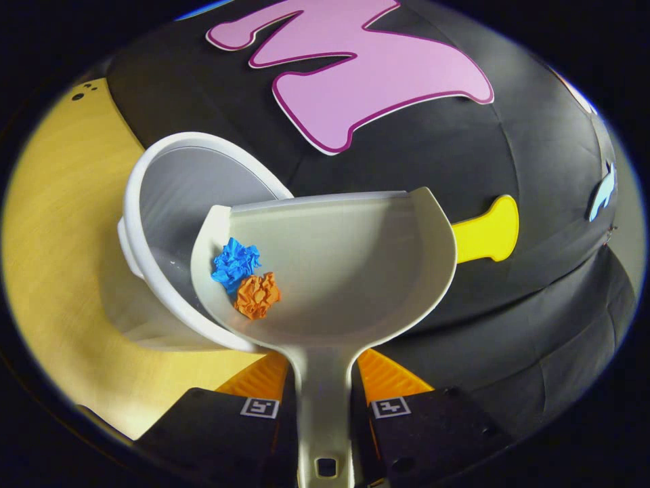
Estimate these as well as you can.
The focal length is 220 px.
Comparing the spot at (403, 157) with the spot at (370, 97), the nearer to the camera is the spot at (370, 97).
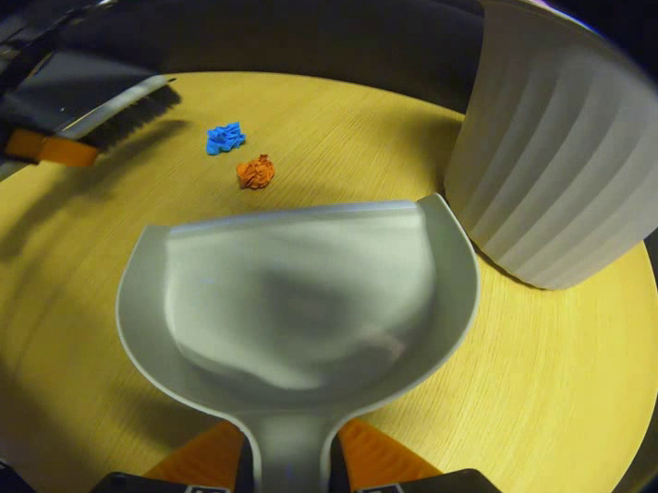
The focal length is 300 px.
Comparing the spot at (46, 261) with the grey dustpan at (298, 300), the nearer to the camera is the grey dustpan at (298, 300).
